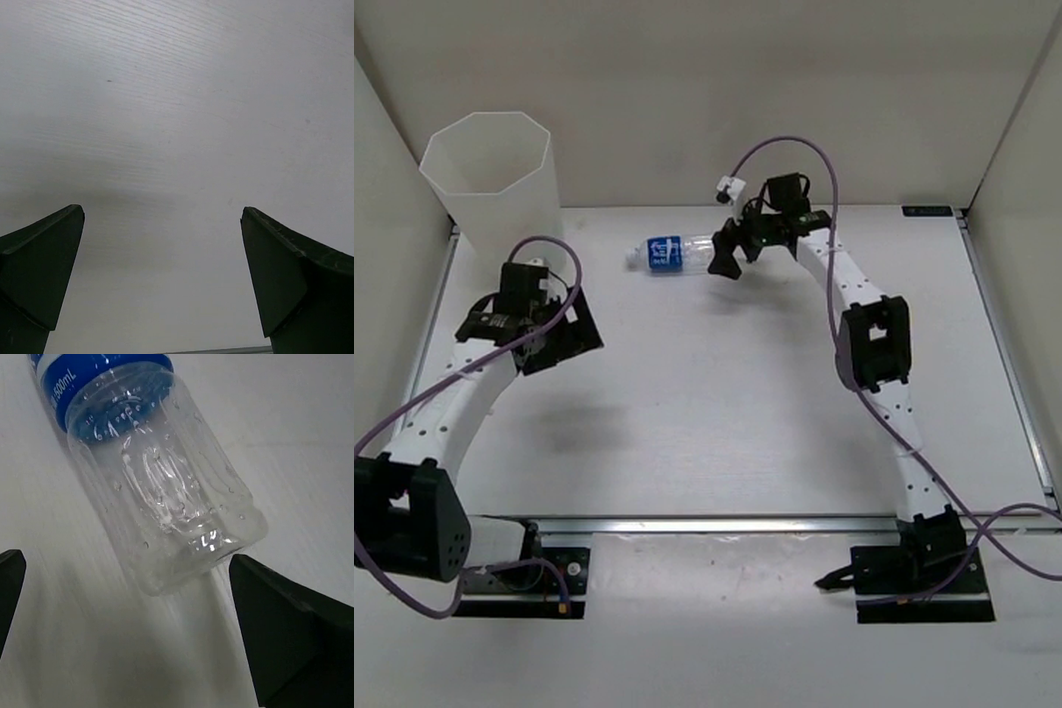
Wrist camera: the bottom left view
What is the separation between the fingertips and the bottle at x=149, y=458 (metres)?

0.077 meters

